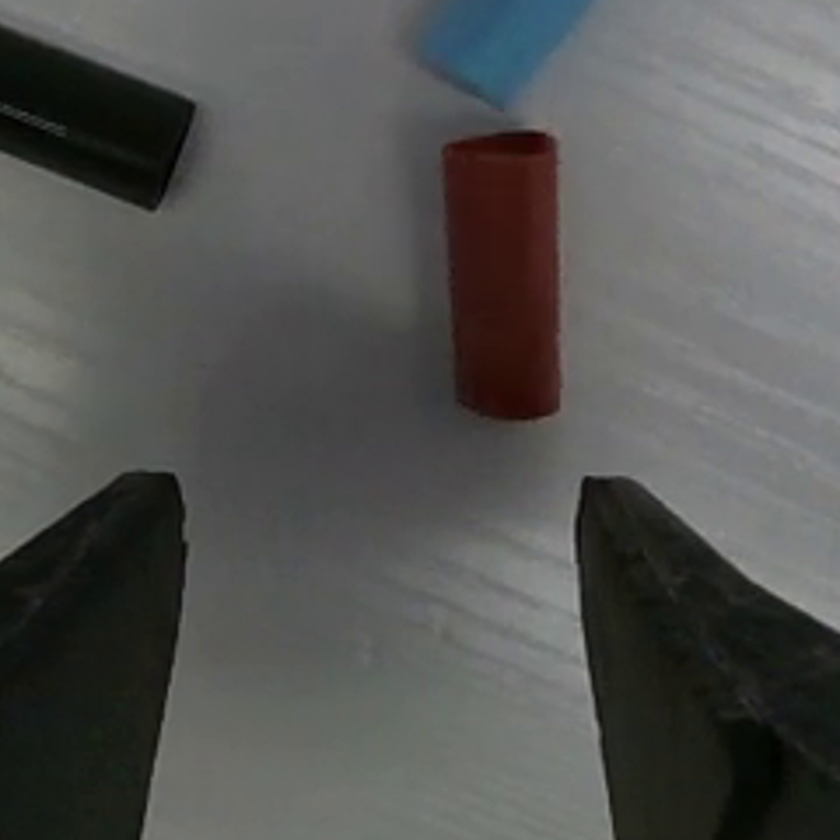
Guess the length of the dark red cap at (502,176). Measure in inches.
1.3 inches
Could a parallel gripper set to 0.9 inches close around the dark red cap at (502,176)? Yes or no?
yes
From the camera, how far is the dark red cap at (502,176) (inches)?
5.7 inches
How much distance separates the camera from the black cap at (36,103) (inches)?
5.5 inches
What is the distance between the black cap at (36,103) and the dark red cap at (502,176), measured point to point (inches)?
1.9 inches
